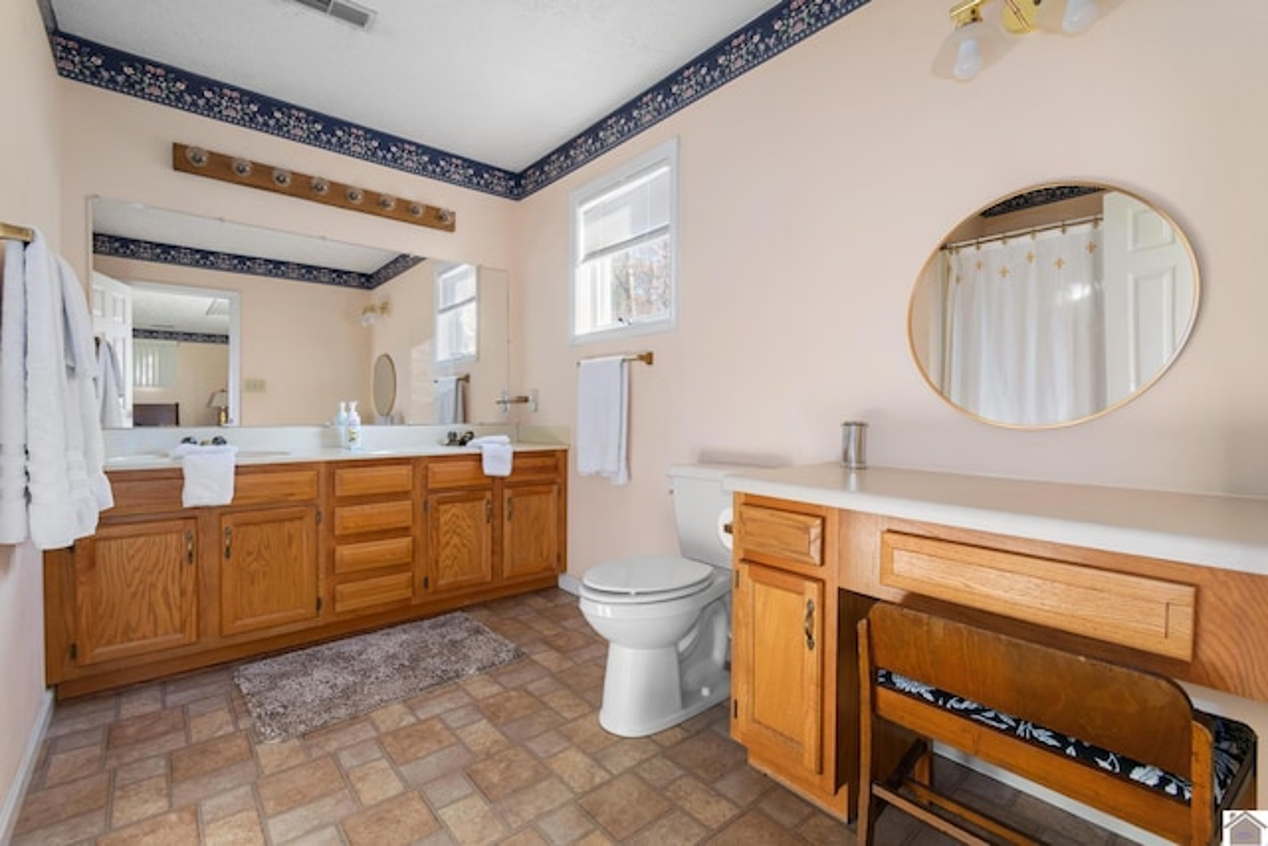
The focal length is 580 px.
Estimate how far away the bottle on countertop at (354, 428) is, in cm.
300.8
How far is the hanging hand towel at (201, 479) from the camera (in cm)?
221.7
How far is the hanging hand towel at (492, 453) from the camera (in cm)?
299.2
